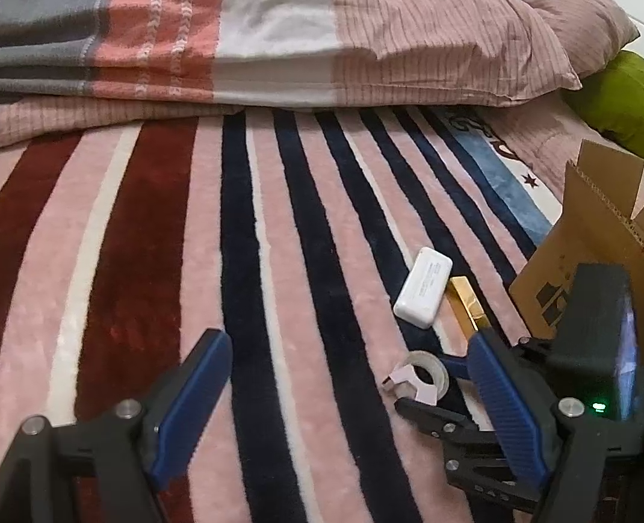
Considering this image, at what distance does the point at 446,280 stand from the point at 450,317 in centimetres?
3.4

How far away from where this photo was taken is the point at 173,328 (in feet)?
0.81

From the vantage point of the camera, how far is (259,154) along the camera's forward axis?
0.41m

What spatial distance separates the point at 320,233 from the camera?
1.131 ft

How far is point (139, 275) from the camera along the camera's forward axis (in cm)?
26.6

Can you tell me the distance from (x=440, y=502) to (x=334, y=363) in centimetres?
12.6

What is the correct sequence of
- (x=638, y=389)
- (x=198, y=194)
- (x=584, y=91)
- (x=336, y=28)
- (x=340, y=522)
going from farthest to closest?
(x=584, y=91)
(x=336, y=28)
(x=198, y=194)
(x=340, y=522)
(x=638, y=389)

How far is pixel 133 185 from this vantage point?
1.086 ft

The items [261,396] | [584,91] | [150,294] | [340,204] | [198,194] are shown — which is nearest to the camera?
[261,396]

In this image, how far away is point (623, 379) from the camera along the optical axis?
0.11 meters

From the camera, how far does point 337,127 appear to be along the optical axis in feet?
1.65

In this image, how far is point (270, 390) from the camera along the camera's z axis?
0.770 feet

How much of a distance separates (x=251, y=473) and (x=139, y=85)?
41.8 cm

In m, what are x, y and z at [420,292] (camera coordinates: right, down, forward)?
(0.083, 0.027, 0.305)

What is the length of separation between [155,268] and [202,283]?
42 mm

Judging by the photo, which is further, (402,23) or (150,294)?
(402,23)

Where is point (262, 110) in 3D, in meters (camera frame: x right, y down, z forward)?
(-0.088, -0.213, 0.491)

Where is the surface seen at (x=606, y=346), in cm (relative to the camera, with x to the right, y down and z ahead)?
(11.1, 3.6, 11.1)

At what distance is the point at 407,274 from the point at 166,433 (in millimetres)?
285

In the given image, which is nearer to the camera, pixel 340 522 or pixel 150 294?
pixel 340 522

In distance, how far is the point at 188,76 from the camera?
1.277ft

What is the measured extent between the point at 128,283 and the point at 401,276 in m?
0.23

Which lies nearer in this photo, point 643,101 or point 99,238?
point 99,238
